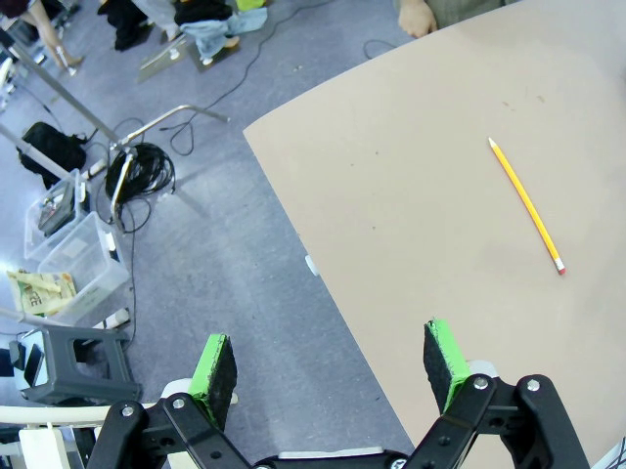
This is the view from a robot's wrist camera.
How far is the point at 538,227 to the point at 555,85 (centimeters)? 23.2 centimeters.
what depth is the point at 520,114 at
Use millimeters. 383 millimeters.
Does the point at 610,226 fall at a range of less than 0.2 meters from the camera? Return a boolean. False
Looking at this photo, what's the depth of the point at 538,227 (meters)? 0.332 meters.
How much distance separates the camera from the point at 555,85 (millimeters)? 384 millimeters.
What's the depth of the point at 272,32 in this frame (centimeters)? 184.6 centimeters.
